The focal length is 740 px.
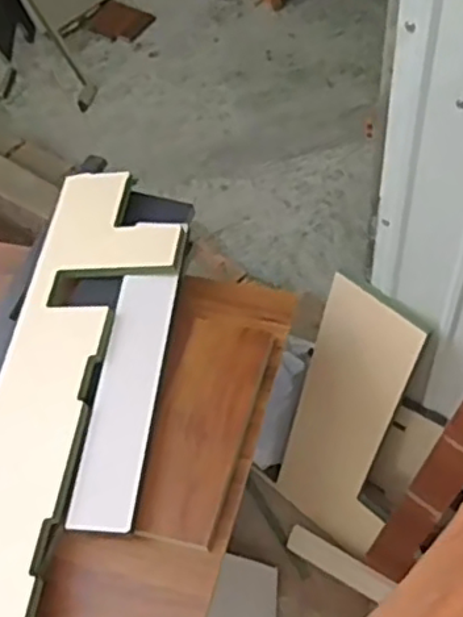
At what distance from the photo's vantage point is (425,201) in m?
0.838

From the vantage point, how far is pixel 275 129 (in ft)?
7.495

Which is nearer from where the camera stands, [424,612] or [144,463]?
[424,612]

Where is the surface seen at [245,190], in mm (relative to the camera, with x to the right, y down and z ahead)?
(42, -337, 2157)

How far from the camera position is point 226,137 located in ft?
7.588

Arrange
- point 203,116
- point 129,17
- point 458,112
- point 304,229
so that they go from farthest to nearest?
point 129,17
point 203,116
point 304,229
point 458,112

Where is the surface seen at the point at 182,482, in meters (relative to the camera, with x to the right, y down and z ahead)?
(-0.053, 0.190, 0.812)

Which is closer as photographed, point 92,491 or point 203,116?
point 92,491

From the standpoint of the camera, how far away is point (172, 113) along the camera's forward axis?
2.396 meters

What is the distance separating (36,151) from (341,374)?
1.302 metres

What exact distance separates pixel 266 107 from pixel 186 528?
180.0 cm

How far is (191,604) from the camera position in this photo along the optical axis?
76.3 centimetres

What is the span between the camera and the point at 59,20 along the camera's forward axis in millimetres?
2700

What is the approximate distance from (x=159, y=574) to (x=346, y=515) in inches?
23.45

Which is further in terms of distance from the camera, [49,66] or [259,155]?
[49,66]

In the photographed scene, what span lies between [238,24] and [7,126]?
876 millimetres

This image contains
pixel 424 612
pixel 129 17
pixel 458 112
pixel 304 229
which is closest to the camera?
pixel 424 612

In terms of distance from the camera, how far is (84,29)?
2.671 meters

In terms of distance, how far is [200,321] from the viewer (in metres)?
0.926

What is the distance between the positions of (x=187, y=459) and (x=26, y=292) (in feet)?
1.070

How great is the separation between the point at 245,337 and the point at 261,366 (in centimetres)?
4.3

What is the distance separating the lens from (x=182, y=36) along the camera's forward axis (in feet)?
8.661

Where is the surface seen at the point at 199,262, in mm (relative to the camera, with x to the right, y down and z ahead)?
(-78, -113, 1876)
